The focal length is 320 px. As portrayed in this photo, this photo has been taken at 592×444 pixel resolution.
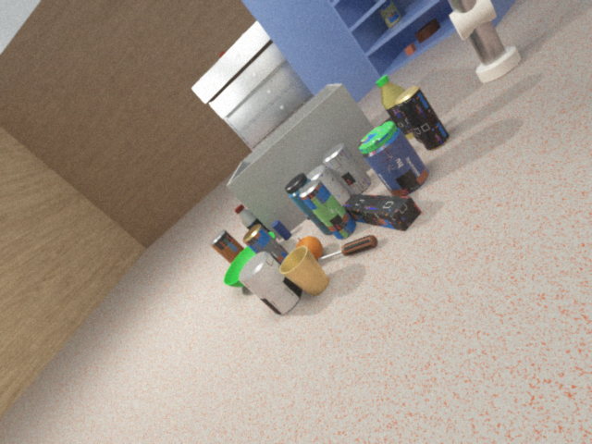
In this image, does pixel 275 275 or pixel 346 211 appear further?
pixel 346 211

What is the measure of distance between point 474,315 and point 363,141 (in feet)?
1.277

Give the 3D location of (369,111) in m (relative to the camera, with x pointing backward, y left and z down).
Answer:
(-1.350, -0.315, -0.473)

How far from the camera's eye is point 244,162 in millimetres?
1132

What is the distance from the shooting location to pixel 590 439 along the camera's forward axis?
0.216 metres

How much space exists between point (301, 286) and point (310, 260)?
0.174 feet

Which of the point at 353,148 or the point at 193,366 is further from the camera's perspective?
the point at 353,148

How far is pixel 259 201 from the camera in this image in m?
0.885

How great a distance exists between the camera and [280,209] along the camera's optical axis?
89.6 centimetres

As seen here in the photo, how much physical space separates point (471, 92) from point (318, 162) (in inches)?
16.01

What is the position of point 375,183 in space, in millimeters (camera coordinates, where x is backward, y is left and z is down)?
(-767, -192, -93)

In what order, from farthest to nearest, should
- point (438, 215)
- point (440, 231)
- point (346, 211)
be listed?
point (346, 211)
point (438, 215)
point (440, 231)

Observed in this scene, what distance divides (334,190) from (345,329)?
386 mm

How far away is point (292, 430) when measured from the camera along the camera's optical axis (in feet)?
1.289

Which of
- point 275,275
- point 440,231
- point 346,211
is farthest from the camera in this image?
point 346,211

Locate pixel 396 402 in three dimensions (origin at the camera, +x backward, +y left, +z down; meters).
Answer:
(-0.328, -0.105, 0.188)

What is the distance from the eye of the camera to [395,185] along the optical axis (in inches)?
24.12

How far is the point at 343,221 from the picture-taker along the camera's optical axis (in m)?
0.645

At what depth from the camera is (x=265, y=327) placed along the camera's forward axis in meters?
0.622

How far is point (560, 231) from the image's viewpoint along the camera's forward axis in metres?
0.344

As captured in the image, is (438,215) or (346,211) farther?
(346,211)

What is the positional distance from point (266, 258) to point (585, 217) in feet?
1.460

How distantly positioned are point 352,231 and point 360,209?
0.178 feet
